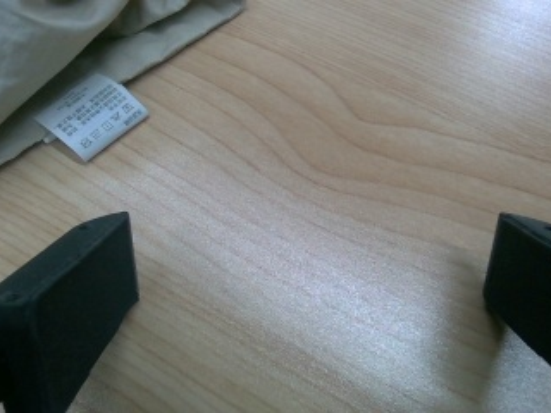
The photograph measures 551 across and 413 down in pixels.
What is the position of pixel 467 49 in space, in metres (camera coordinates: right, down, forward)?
(0.072, -0.059, 0.139)

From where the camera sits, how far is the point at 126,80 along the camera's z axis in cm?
13.2

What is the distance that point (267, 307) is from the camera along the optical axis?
0.318 ft

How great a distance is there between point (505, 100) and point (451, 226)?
0.180 ft

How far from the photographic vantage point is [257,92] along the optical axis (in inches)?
5.11

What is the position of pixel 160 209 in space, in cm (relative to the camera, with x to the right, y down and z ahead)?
(-3.4, 0.1, 11.0)

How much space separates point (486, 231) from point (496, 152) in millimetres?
29

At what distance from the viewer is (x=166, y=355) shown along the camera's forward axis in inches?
3.62

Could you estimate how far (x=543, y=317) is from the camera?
2.79 inches

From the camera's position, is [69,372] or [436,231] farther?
[436,231]

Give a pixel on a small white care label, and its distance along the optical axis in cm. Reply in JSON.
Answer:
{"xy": [90, 117], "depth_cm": 12.0}

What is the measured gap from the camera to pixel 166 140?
121 mm

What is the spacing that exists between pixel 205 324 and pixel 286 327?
0.021 m

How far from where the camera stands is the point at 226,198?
11.1 centimetres

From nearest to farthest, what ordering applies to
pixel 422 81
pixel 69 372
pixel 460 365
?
pixel 69 372
pixel 460 365
pixel 422 81

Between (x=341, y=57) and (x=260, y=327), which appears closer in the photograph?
(x=260, y=327)

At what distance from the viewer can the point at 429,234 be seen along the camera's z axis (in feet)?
0.346

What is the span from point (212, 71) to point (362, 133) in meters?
0.058
